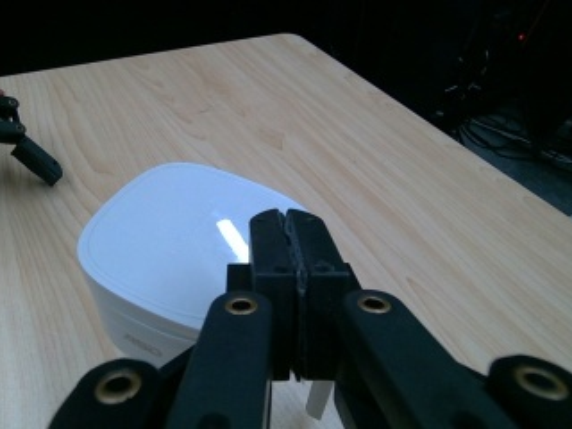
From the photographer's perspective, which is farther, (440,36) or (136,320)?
(440,36)

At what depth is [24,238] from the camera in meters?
0.270

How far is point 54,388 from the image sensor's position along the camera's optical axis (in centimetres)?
20.4

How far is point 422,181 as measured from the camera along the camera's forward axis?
38.3 cm

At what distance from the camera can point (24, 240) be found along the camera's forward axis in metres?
0.269

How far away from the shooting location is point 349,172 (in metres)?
0.377

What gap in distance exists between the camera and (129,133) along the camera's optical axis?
37.6 centimetres

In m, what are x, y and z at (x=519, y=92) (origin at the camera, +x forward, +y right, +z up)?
(1.920, 1.086, 0.575)

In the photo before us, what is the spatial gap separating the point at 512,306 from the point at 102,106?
16.47 inches

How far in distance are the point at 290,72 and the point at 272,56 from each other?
50mm

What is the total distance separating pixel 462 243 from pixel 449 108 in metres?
1.567

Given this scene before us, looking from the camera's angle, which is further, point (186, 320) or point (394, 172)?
point (394, 172)

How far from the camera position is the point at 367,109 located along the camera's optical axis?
1.529 feet

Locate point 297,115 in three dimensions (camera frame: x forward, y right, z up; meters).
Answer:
(0.439, 0.012, 0.111)

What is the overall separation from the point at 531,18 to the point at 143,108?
1910 millimetres

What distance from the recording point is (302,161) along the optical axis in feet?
1.247

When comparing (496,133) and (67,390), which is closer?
(67,390)

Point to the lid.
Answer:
(176,242)
